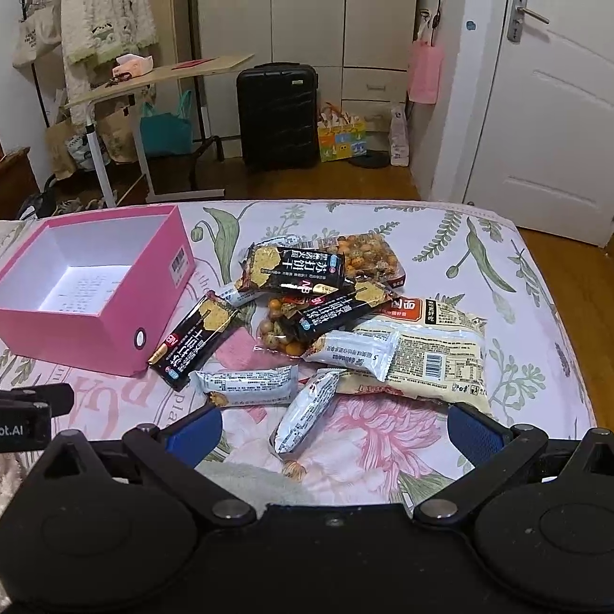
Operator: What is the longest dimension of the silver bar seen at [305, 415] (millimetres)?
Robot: Maybe 95mm.
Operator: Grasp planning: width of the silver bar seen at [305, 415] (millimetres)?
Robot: 28mm or so.
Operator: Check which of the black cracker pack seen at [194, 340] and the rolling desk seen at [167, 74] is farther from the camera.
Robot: Farther: the rolling desk
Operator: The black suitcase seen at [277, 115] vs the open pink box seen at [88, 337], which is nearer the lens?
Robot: Pretty sure it's the open pink box.
